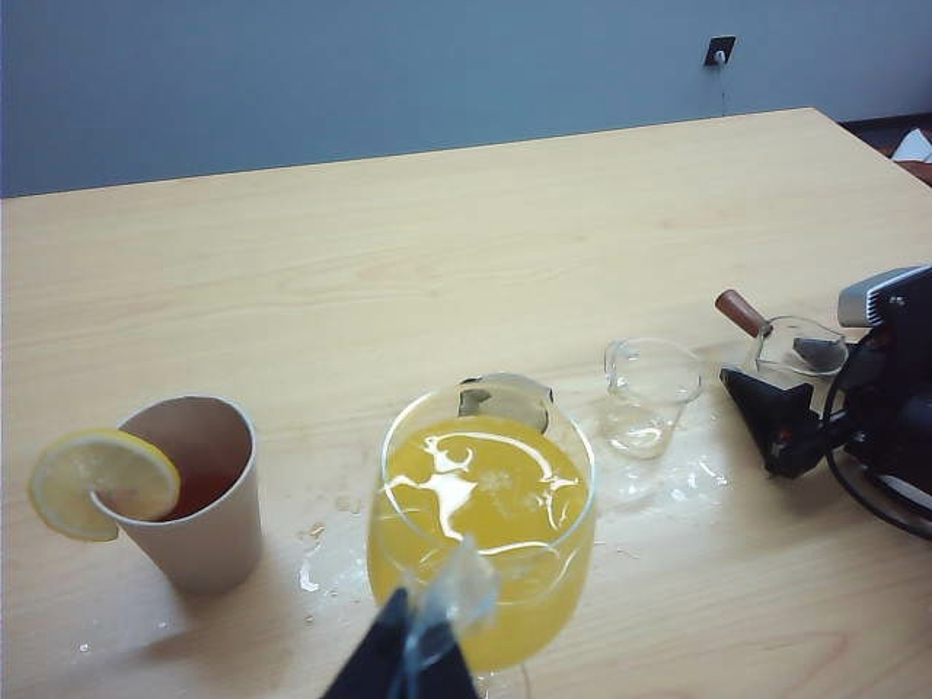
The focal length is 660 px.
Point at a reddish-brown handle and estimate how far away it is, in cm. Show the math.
Location: (733, 305)
Endpoints: (721, 293), (759, 331)
Apparent span = √((759 − 721)² + (331 − 293)²) = 54 px
Real span ≈ 4.1 cm
Depth = focal length × real span ÷ apparent span = 660 × 4.1 ÷ 54 = 50.1 cm
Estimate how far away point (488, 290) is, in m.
0.57
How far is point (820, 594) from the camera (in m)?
0.39
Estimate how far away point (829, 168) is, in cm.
76.4
